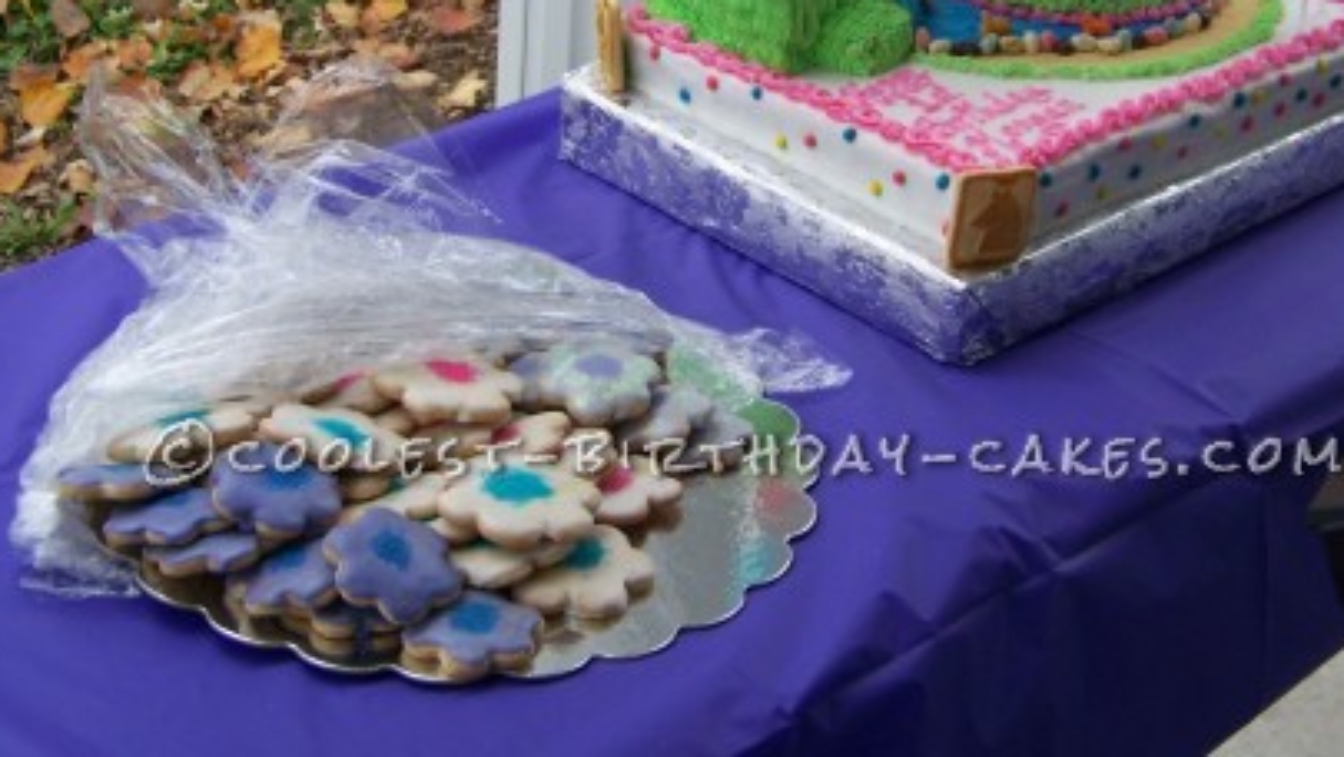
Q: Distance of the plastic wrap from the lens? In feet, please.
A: About 5.6 feet
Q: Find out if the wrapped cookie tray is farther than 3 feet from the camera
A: Yes
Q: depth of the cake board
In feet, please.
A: About 5.9 feet
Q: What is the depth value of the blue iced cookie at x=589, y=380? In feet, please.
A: About 5.5 feet
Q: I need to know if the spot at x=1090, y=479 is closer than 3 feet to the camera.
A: No
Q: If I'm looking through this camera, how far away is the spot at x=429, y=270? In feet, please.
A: About 5.7 feet
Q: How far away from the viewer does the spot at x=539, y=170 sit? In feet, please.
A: About 6.4 feet
